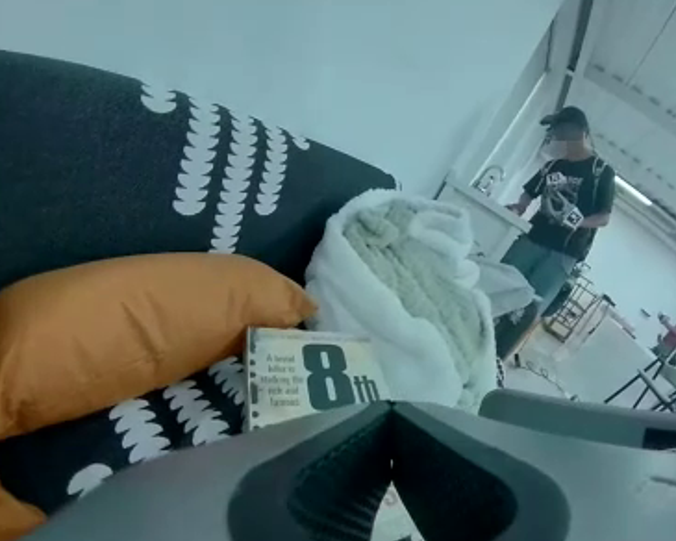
I'd like to know the distance between the book seen at column 306, row 375 and pixel column 558, row 349. Around 330.3 centimetres.
What's the depth of the book seen at column 306, row 375 in this frame? Around 31.1 centimetres.
How far apart, point to point, are pixel column 391, row 351 and pixel column 230, row 134? Around 38.3 centimetres.
Relative to the camera, is pixel column 619, row 213 nearer than pixel column 421, row 50? No.
What's the distance between pixel column 310, row 367 and pixel column 508, row 47? Around 150.2 centimetres.
What is the depth value of pixel column 508, row 47? Around 91.5 centimetres.
